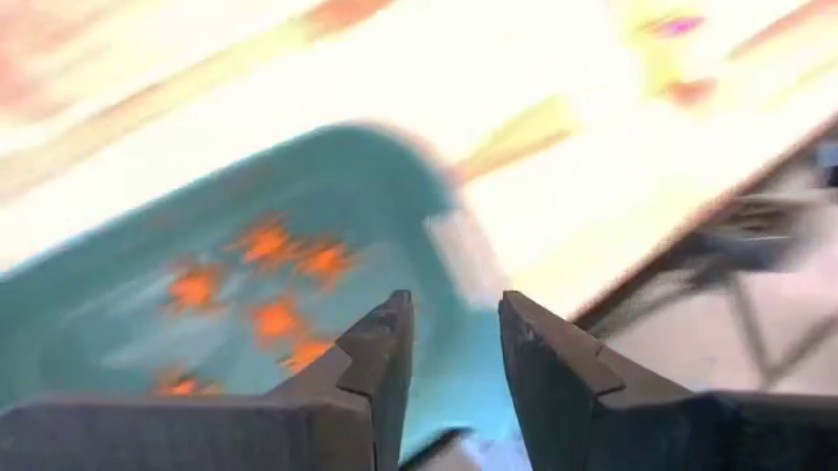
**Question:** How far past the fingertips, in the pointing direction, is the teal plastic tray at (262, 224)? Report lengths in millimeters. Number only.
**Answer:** 94

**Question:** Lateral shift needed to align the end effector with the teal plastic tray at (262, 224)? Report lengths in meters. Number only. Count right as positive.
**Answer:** -0.086

